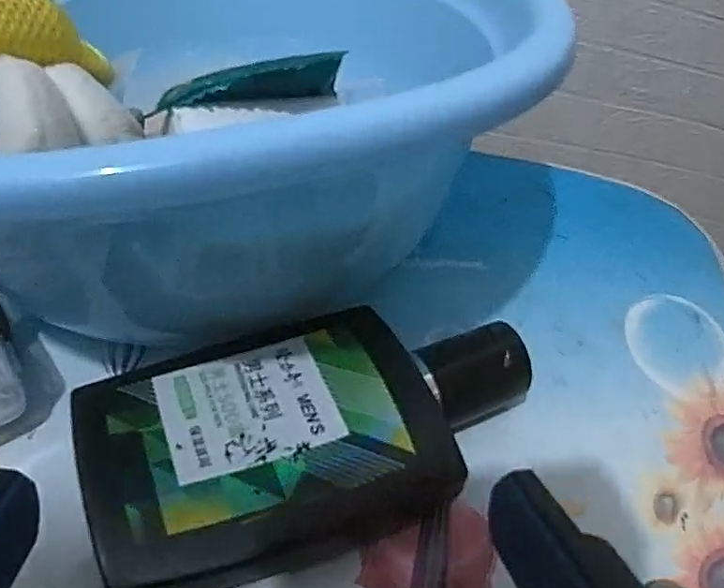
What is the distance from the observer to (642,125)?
68.7cm

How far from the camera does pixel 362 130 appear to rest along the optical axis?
89 millimetres

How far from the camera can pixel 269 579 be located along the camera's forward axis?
0.415 feet

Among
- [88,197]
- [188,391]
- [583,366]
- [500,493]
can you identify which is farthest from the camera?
[583,366]

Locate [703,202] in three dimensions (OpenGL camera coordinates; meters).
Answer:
(0.518, 0.136, -0.745)

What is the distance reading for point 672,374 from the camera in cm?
17.8

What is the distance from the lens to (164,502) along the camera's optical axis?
115 millimetres

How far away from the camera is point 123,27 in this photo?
0.25m

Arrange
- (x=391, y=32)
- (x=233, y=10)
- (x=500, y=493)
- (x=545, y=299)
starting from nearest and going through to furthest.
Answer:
(x=500, y=493) → (x=545, y=299) → (x=391, y=32) → (x=233, y=10)

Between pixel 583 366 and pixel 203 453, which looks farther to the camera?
pixel 583 366

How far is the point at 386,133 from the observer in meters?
0.09

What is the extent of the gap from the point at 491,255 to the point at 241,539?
14.3cm

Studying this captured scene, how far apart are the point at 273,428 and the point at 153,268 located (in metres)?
0.05

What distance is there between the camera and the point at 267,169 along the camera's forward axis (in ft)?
0.28

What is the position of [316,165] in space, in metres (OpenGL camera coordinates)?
(-0.007, 0.020, -0.087)

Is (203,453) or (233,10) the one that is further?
(233,10)

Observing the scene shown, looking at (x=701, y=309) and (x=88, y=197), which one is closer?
(x=88, y=197)

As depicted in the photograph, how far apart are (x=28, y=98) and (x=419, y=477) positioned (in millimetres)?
127

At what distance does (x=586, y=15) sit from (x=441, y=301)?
22.86 inches

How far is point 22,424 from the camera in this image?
0.15 m

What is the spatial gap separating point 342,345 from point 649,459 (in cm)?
10.1

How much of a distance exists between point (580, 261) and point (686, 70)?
1.928 ft

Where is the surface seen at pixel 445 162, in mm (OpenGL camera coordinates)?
(23, 35, -150)
